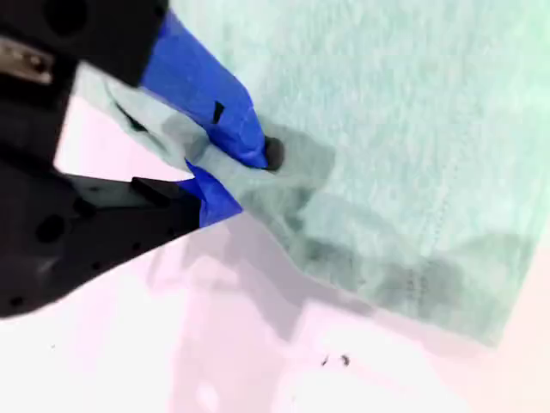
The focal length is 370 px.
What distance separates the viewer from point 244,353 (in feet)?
0.418

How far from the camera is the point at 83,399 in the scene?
0.547 ft

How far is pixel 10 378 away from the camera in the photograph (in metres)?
0.201

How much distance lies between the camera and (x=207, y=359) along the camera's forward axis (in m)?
0.135

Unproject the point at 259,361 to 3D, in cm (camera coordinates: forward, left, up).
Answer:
(12.4, 1.2, -5.9)

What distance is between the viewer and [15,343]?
0.668 ft

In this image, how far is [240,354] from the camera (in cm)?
12.8

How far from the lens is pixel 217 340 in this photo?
0.134 meters

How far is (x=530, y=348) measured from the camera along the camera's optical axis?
86mm

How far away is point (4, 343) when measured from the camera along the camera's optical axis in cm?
21.0
